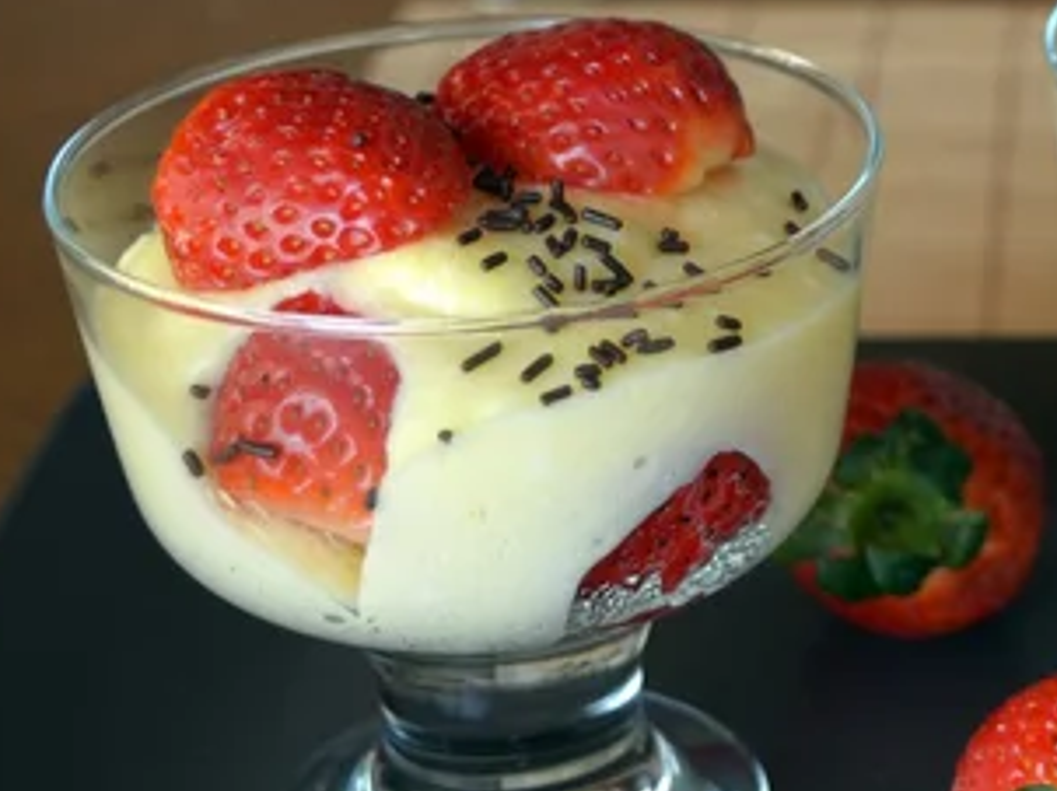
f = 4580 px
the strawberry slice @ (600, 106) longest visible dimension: 3 cm
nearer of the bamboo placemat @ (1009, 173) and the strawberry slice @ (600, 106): the strawberry slice
